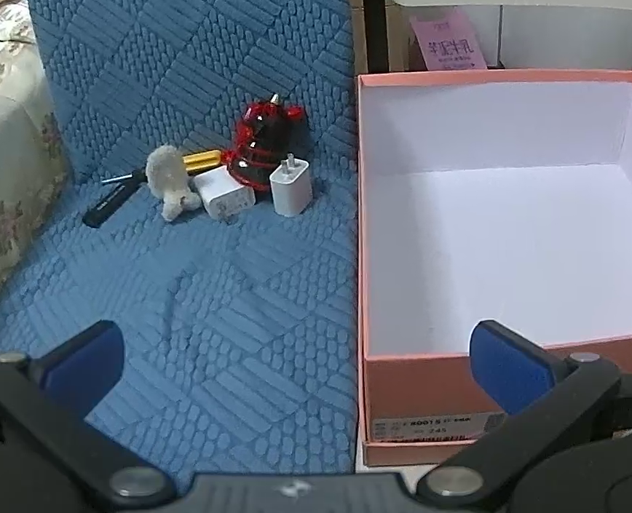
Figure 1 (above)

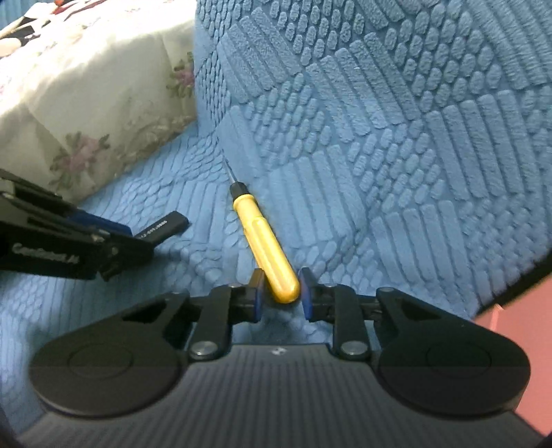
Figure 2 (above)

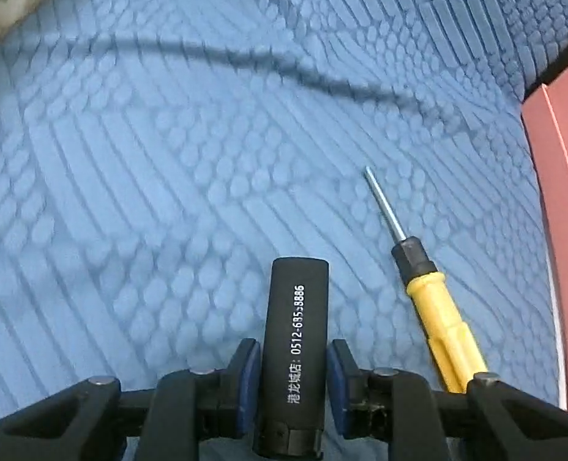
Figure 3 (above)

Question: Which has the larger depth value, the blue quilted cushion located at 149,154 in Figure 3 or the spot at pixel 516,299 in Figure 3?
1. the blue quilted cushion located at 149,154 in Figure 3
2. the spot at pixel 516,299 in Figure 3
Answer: 2

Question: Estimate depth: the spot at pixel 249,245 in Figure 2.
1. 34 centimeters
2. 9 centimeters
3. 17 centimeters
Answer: 3

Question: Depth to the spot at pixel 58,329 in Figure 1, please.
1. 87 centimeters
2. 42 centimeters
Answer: 2

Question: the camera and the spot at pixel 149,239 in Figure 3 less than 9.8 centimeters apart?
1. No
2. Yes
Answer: 1

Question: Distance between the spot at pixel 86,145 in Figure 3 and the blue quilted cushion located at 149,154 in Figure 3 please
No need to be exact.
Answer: 3 centimeters

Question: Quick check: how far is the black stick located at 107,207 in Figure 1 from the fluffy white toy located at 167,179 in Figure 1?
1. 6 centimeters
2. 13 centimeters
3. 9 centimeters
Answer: 3

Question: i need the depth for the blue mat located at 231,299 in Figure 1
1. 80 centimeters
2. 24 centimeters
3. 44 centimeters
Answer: 3

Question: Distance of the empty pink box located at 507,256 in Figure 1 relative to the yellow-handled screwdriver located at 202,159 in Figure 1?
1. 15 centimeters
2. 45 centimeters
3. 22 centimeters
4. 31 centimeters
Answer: 4

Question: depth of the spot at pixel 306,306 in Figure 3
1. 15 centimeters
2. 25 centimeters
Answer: 1

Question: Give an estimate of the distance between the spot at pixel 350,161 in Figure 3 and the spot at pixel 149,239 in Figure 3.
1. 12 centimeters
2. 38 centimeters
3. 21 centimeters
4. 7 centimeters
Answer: 1

